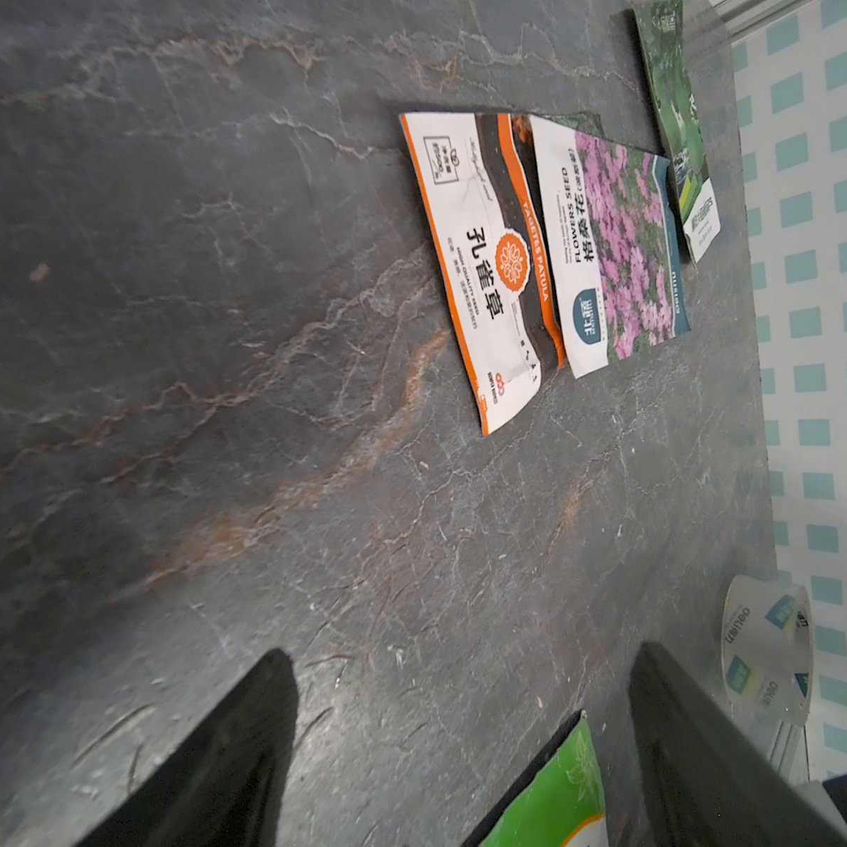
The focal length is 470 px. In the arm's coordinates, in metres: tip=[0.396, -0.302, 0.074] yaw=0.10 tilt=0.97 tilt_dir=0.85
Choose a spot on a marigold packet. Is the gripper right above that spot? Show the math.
Marigold packet: at (461, 145)
Going straight down, the gripper lands at: (313, 620)
Offset right in the image ≈ 0.048 m
Offset up in the image ≈ 0.155 m
Image right, in the arm's axes = (cos(yaw), sin(yaw)) = (cos(0.10), sin(0.10)) = (0.995, 0.100)
Image up, in the arm's axes = (-sin(yaw), cos(yaw)) = (-0.100, 0.995)
Move = offset right × image right + offset up × image up = 0.048 × (0.995, 0.100) + 0.155 × (-0.100, 0.995) = (0.032, 0.159) m
New position = tip + move = (0.396, -0.302) + (0.032, 0.159) = (0.428, -0.143) m
Length of the move = √(0.032² + 0.159²) = 0.162 m
Lined up (within 0.02 m)? 0.162 ≥ 0.02, so no
